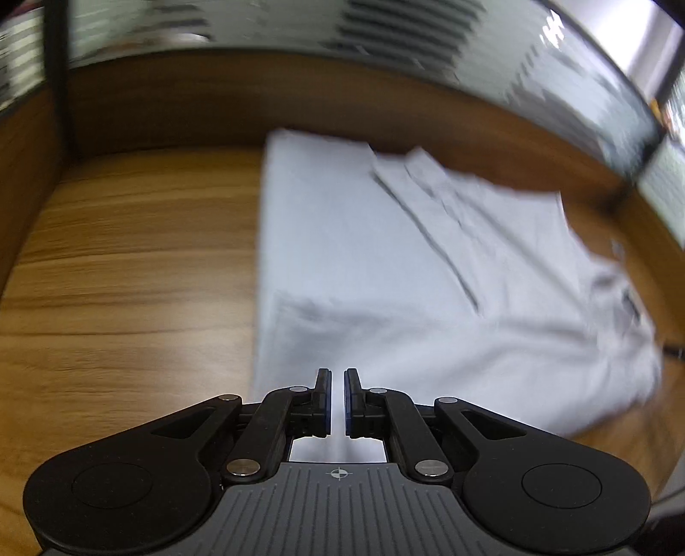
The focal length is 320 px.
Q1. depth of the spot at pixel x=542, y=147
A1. About 44 cm.

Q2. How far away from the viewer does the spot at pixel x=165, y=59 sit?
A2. About 23 cm.

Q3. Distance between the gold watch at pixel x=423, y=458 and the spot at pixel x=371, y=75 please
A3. I don't see any gold watch in this image.

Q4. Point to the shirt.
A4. x=385, y=264

